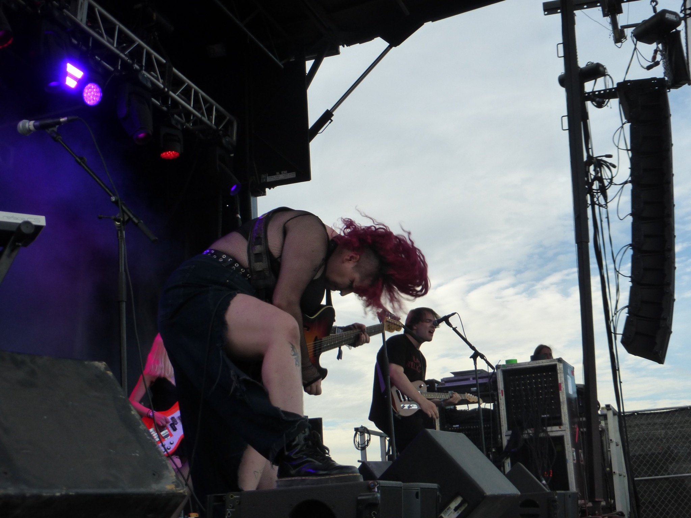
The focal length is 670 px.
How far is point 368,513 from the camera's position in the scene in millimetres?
1491

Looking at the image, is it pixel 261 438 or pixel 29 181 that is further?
pixel 29 181

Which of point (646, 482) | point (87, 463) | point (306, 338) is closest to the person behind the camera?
point (87, 463)

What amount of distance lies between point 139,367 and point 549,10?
4.36m

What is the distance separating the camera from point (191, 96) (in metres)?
4.96

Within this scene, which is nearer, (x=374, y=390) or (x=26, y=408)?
(x=26, y=408)

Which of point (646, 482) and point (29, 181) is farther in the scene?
point (646, 482)

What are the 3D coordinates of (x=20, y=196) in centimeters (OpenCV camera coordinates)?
(-205, -40, 420)

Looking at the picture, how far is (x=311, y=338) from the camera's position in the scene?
2910 millimetres

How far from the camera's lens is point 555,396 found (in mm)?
5980

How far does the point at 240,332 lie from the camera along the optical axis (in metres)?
1.99

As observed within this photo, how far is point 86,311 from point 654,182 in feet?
14.4

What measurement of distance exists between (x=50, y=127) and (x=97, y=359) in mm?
1750

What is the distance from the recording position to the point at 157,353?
4512mm

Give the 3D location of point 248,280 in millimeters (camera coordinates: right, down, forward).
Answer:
(-316, 69, 2182)

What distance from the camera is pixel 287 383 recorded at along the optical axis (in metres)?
1.90

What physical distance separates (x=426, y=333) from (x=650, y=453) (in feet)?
8.03

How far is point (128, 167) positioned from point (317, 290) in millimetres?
3369

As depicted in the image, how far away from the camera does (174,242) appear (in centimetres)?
547

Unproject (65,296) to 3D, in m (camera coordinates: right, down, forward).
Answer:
(-1.85, 0.25, 4.41)

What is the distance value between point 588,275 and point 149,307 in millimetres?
3282

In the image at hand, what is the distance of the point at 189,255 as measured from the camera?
220 inches

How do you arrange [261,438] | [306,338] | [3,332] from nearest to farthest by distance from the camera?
[261,438] < [306,338] < [3,332]
